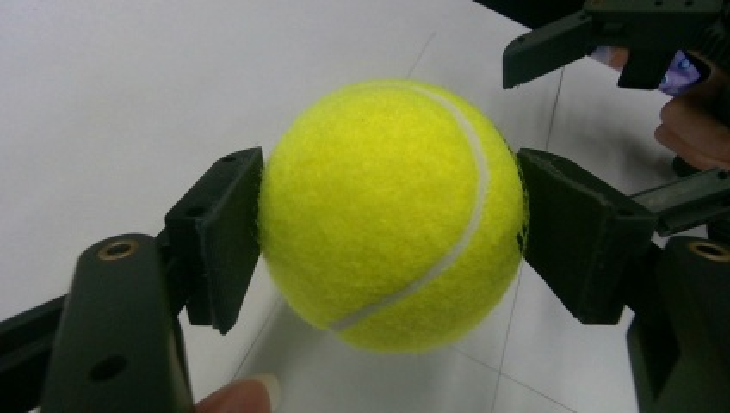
required jaw opening for the yellow-green tennis ball @ (391, 205) ... 64 mm
the yellow-green tennis ball @ (391, 205) camera depth ... 78 mm
